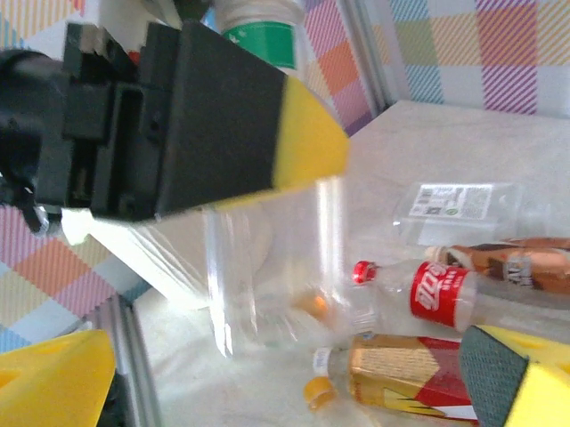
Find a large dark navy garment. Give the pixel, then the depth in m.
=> not in this picture
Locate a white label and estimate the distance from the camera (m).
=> [454, 205], 0.42 meters
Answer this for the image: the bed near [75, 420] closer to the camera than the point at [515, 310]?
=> can't see any bed
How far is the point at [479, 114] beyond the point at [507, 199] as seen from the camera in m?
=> 0.23
